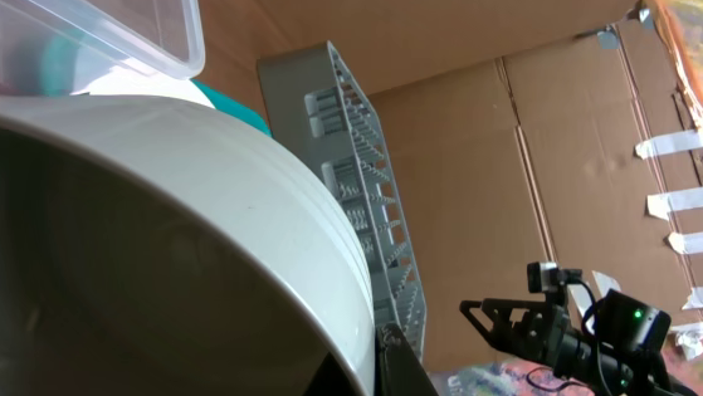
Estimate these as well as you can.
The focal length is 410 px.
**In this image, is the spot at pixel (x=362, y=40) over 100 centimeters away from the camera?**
no

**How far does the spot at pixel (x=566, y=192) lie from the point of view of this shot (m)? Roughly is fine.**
roughly 0.99 meters

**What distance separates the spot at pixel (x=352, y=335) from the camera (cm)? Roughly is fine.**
roughly 7 centimeters

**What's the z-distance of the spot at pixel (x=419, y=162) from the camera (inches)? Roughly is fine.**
roughly 43 inches

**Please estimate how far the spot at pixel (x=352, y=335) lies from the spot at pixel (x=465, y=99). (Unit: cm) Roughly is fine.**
roughly 107 centimeters

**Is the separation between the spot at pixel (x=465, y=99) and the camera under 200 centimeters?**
yes

